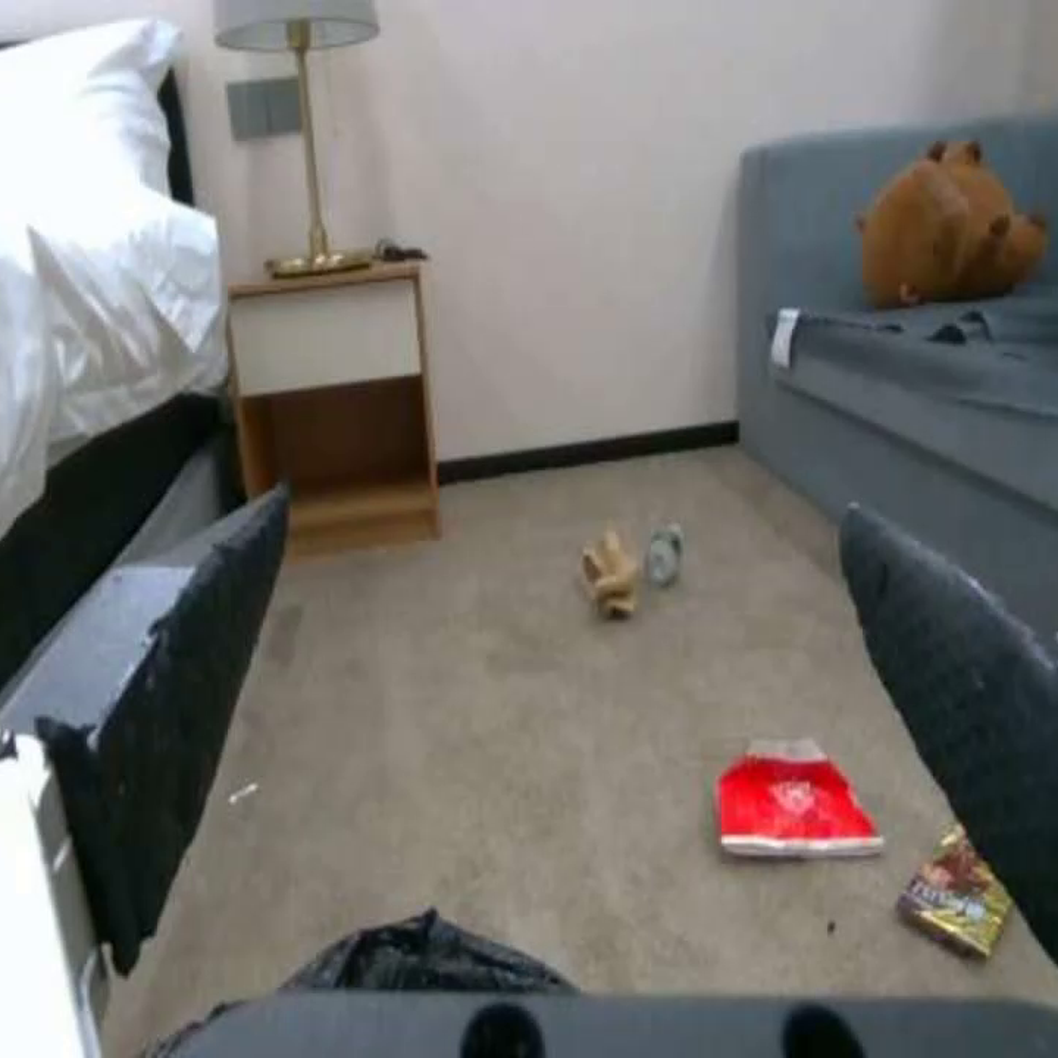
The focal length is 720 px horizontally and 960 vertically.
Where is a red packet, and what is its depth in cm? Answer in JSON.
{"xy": [794, 808], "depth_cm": 77.3}
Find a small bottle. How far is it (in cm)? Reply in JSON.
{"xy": [666, 554], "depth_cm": 130.3}
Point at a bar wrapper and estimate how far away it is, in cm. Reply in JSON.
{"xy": [957, 895], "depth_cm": 68.9}
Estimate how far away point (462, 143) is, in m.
1.738
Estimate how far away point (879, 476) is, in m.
1.284
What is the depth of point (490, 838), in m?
0.825
